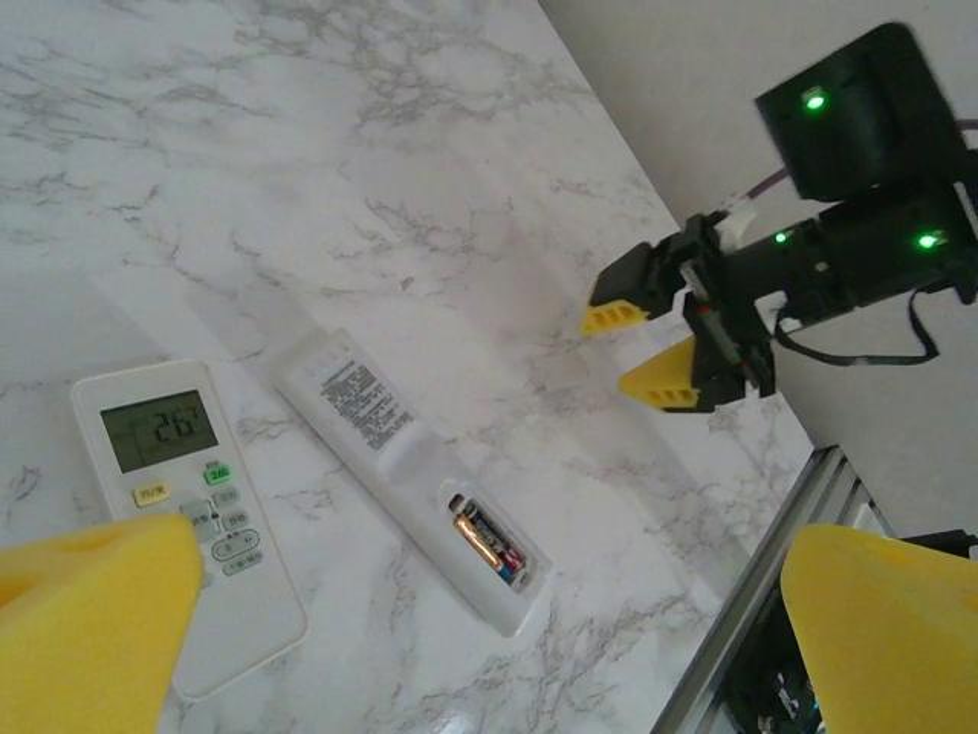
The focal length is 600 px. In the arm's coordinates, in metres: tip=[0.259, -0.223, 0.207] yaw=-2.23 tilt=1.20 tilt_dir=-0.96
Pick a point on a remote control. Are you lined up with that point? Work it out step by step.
Remote control: at (399, 459)
Going straight down, the gripper lands at: (195, 659)
Error right in the image ~ 0.072 m
Error up in the image ~ 0.099 m
Image right, in the arm's axes = (cos(yaw), sin(yaw)) = (cos(-2.23), sin(-2.23)) = (-0.612, -0.790)
Image up, in the arm's axes = (-sin(yaw), cos(yaw)) = (0.790, -0.612)
Move = error right * image right + error up * image up = 0.072 * (-0.612, -0.790) + 0.099 * (0.790, -0.612) = (0.034, -0.117) m
New position = tip + move = (0.259, -0.223) + (0.034, -0.117) = (0.293, -0.340) m
Distance to move = sqrt(0.034**2 + (-0.117)**2) = 0.122 m
Lined up (within 0.02 m)? 0.122 >= 0.02, so no
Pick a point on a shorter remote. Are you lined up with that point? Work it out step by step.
Shorter remote: at (229, 589)
Going straight down, the gripper lands at: (195, 659)
Error right in the image ~ 0.006 m
Error up in the image ~ 0.026 m
Image right, in the arm's axes = (cos(yaw), sin(yaw)) = (cos(-2.23), sin(-2.23)) = (-0.612, -0.790)
Image up, in the arm's axes = (-sin(yaw), cos(yaw)) = (0.790, -0.612)
Move = error right * image right + error up * image up = 0.006 * (-0.612, -0.790) + 0.026 * (0.790, -0.612) = (0.017, -0.021) m
New position = tip + move = (0.259, -0.223) + (0.017, -0.021) = (0.276, -0.244) m
Distance to move = sqrt(0.017**2 + (-0.021)**2) = 0.027 m
Lined up (within 0.02 m)? 0.027 >= 0.02, so no
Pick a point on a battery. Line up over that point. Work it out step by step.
Battery: at (488, 534)
Going straight down, the gripper lands at: (195, 659)
Error right in the image ~ 0.129 m
Error up in the image ~ 0.072 m
Image right, in the arm's axes = (cos(yaw), sin(yaw)) = (cos(-2.23), sin(-2.23)) = (-0.612, -0.790)
Image up, in the arm's axes = (-sin(yaw), cos(yaw)) = (0.790, -0.612)
Move = error right * image right + error up * image up = 0.129 * (-0.612, -0.790) + 0.072 * (0.790, -0.612) = (-0.022, -0.146) m
New position = tip + move = (0.259, -0.223) + (-0.022, -0.146) = (0.237, -0.369) m
Distance to move = sqrt((-0.022)**2 + (-0.146)**2) = 0.148 m
Lined up to begin with (within 0.02 m)? 0.148 >= 0.02, so no
